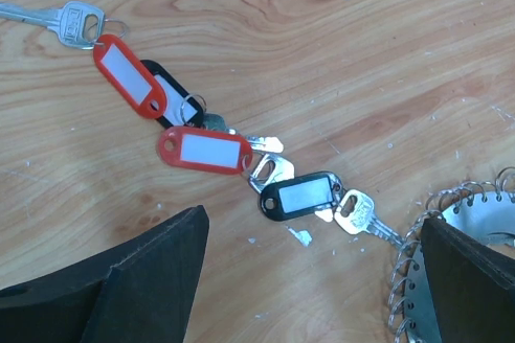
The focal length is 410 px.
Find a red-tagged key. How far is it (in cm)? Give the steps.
Position in the image: (115, 61)
Edge pixels: (97, 40), (162, 114)
Size in pixels = √((162 - 97)² + (114 - 40)²) = 98 px
Actual size ≈ 4.9 cm
Depth = focal length · actual size / size in pixels = 410 · 4.9 / 98 = 20.5 cm
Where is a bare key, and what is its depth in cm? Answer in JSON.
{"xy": [355, 215], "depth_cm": 24.0}
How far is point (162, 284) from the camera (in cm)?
10.8
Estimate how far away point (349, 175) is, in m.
0.25
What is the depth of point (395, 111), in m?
0.26
